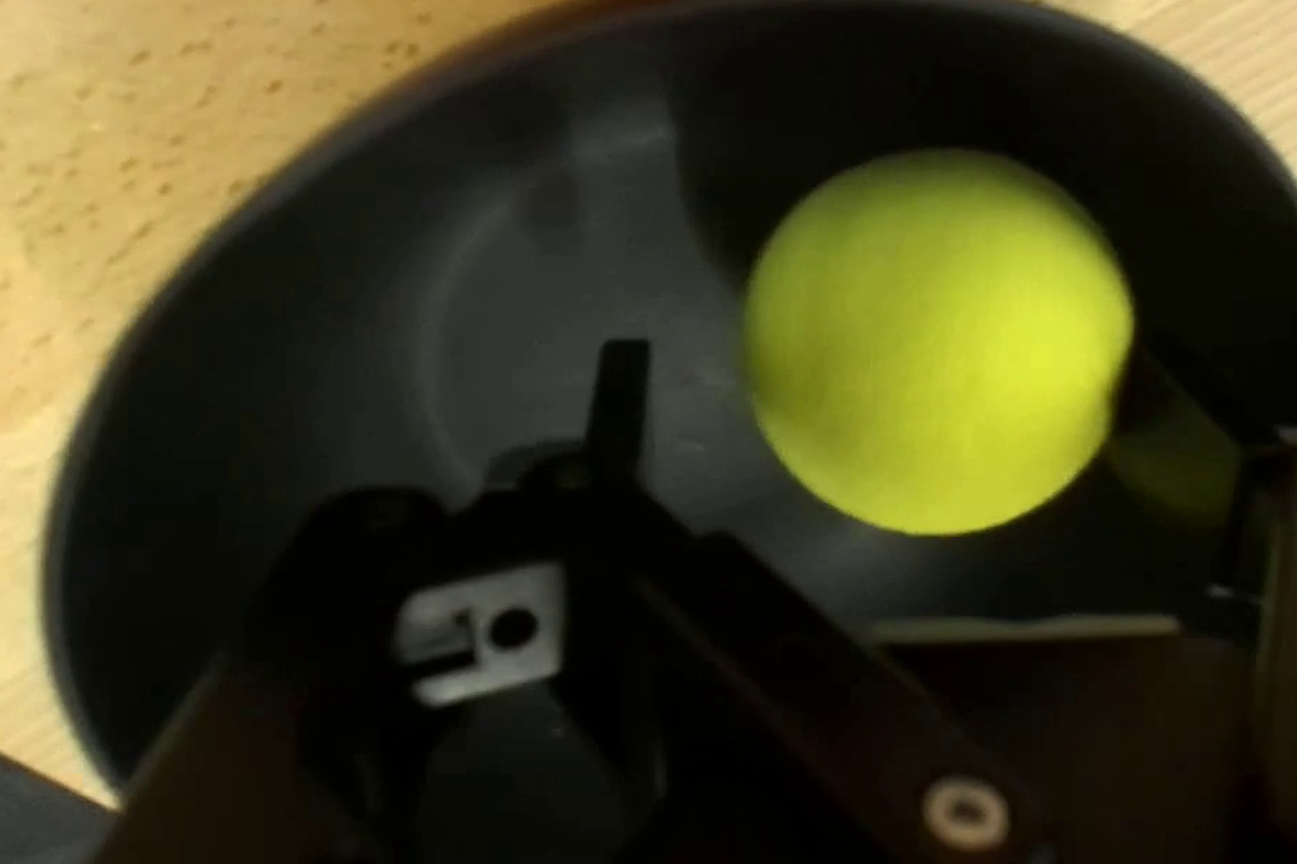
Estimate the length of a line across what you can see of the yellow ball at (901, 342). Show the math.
Physical size ≈ 5.8 cm
Endpoints: (743, 342), (1132, 342)
Size in the image = 1132 - 743 = 389 px
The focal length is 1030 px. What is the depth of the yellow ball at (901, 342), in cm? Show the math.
Depth = focal length · physical size / size in the image = 1030 · 5.8 / 389 = 15.4 cm
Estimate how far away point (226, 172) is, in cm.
16.7
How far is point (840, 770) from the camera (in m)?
0.07
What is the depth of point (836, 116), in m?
0.17
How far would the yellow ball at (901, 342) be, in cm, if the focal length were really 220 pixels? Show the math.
Depth = focal length · physical size / size in the image = 220 · 5.8 / 389 = 3.3 cm
